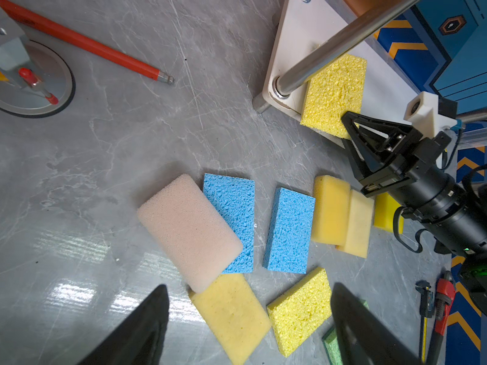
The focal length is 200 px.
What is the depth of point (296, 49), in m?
0.297
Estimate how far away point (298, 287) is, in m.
0.334
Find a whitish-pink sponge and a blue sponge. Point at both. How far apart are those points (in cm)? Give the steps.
Whitish-pink sponge: pixel (180, 217), depth ≈ 23.1 cm
Blue sponge: pixel (293, 207), depth ≈ 33.7 cm
Offset across the image ≈ 15.1 cm
Depth offset = 33.7 − 23.1 = 10.6 cm
Total distance = √(offset across the image² + depth offset²) = √(15.1² + 10.6²) = 18.4 cm
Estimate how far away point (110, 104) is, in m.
0.241
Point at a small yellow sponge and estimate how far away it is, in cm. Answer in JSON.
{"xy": [299, 311], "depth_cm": 32.9}
